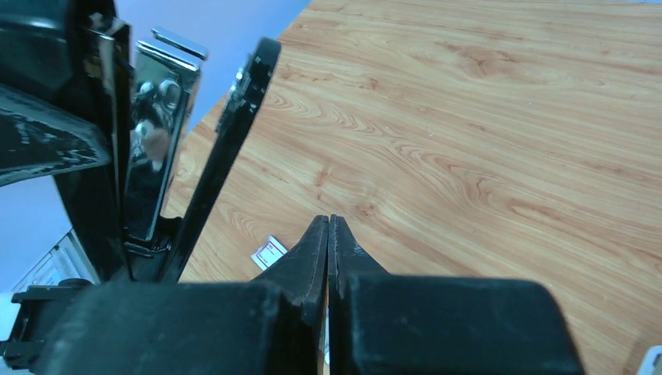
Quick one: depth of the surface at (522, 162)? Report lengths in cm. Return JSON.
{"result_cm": 38.7}
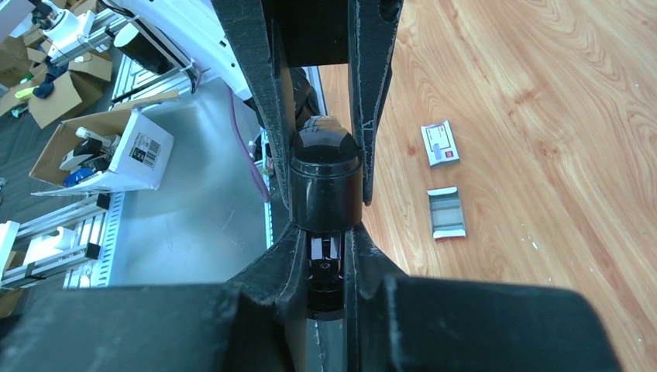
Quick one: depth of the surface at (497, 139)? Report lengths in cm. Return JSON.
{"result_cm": 44.6}
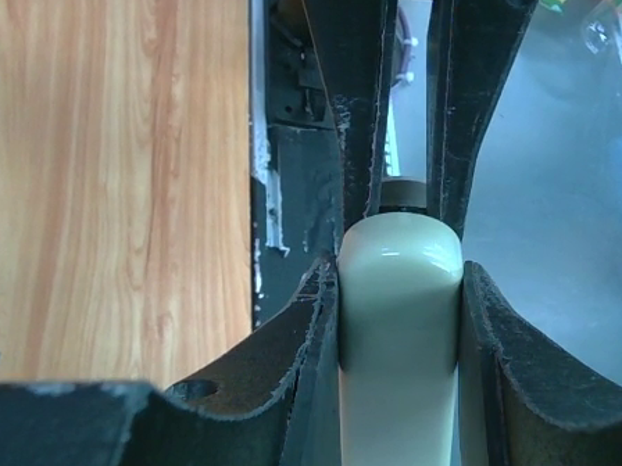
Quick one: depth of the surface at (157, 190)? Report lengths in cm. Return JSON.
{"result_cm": 42.9}
